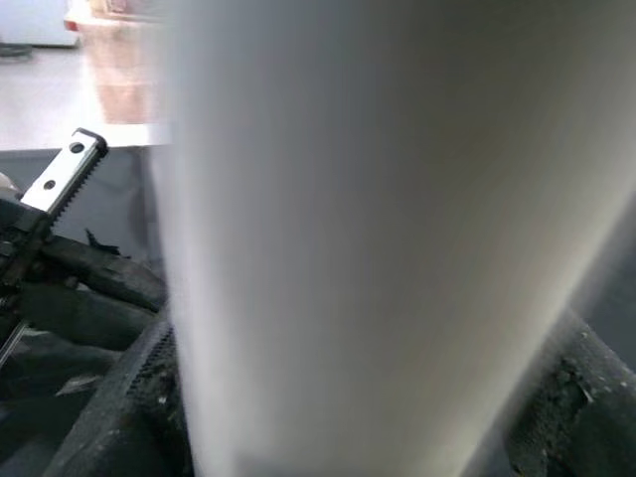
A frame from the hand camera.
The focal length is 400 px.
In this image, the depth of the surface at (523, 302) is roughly 2.1 inches.
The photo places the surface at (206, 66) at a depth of 1.7 inches.
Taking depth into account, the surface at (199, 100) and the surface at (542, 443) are 2.9 inches apart.
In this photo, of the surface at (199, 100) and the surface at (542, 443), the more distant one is the surface at (542, 443).
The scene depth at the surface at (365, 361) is 2.2 inches.
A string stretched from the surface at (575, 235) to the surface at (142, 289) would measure 5.6 inches.
